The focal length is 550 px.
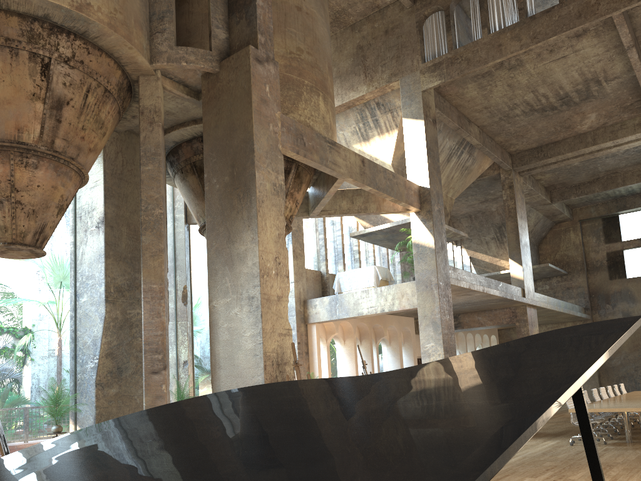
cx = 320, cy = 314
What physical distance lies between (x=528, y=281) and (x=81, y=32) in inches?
652

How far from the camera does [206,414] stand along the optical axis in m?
1.13

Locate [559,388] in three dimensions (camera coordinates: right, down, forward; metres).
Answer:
(0.32, 0.10, 0.75)

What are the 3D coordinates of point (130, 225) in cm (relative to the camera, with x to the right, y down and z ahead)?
(-351, -164, 1015)

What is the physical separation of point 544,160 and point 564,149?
2.32 ft

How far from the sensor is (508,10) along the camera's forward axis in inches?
516

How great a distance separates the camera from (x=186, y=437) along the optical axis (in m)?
0.98

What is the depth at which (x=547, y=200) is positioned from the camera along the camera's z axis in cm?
2376

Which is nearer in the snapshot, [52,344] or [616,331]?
[616,331]

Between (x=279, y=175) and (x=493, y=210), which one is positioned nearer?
(x=279, y=175)

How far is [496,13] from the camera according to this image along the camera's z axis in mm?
13322

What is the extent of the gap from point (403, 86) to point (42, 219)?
1009 cm

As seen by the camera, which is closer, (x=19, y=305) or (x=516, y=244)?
(x=516, y=244)

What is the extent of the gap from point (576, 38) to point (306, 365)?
35.7 feet

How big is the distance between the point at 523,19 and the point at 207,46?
7.34 meters

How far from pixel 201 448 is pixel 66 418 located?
4248 centimetres

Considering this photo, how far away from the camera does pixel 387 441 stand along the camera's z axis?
27.4 inches

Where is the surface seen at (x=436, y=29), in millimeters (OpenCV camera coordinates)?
(3009, -7403, 14257)

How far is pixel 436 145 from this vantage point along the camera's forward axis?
1437 cm

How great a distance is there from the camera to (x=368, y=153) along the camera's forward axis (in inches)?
647

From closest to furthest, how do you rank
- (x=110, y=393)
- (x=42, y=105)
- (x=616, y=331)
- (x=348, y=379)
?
1. (x=616, y=331)
2. (x=348, y=379)
3. (x=42, y=105)
4. (x=110, y=393)

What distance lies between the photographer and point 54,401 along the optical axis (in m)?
9.22

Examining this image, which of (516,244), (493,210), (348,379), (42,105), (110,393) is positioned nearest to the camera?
(348,379)
